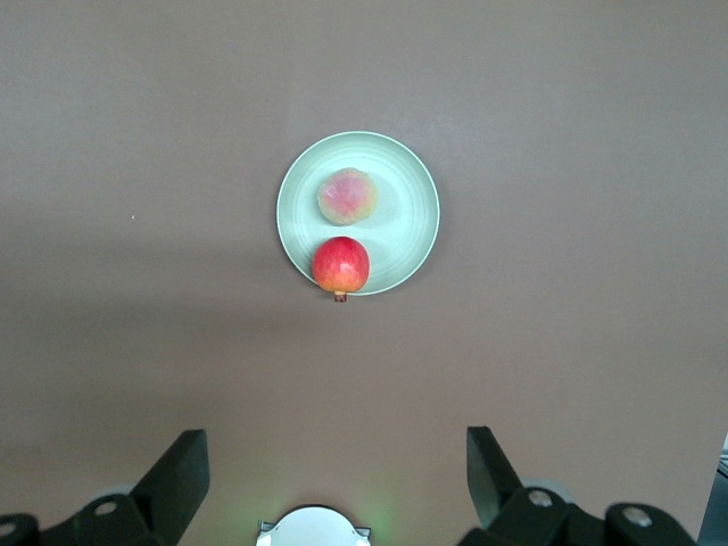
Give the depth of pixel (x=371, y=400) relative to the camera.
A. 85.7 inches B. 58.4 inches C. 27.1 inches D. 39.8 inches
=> C. 27.1 inches
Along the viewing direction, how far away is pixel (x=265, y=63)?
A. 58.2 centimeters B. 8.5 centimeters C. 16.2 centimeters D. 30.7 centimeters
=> A. 58.2 centimeters
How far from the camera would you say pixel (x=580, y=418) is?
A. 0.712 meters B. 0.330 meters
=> A. 0.712 meters
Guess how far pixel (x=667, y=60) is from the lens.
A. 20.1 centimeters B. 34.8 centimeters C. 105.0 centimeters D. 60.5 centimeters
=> D. 60.5 centimeters
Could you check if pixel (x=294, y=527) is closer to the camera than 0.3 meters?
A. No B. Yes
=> A. No
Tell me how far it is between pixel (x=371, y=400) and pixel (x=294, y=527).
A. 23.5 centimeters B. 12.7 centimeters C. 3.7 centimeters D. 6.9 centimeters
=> A. 23.5 centimeters
